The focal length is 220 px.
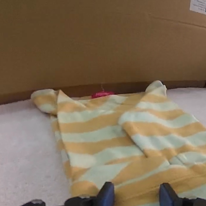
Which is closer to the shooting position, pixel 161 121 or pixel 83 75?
pixel 161 121

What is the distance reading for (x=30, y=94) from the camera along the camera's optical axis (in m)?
0.385

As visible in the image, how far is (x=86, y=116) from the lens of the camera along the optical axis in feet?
0.988

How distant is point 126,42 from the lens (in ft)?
1.318

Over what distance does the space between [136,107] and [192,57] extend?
0.253 metres

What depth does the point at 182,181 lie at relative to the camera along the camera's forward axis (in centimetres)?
15.5

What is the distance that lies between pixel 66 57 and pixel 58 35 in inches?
1.68

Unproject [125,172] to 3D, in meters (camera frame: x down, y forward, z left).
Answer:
(0.057, 0.176, -0.018)

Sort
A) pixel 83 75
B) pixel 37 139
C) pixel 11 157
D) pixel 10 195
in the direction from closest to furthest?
pixel 10 195, pixel 11 157, pixel 37 139, pixel 83 75

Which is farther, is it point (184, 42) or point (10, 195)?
point (184, 42)

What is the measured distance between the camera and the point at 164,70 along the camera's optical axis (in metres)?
0.461

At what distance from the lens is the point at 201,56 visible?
0.481m

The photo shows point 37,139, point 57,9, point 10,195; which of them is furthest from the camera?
point 57,9

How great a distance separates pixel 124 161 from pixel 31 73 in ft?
0.815

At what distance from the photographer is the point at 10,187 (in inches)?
7.43

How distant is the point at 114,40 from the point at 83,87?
4.04 inches

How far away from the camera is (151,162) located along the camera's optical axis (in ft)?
0.613

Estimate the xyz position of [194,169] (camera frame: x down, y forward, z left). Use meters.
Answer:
(0.055, 0.168, -0.077)

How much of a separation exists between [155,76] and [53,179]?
0.328 meters

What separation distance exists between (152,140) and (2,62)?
27.2 centimetres

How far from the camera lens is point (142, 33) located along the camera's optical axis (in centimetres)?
40.4

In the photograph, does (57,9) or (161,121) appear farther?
(57,9)

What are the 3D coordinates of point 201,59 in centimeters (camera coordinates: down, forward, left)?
(-11.1, 48.7, -23.1)
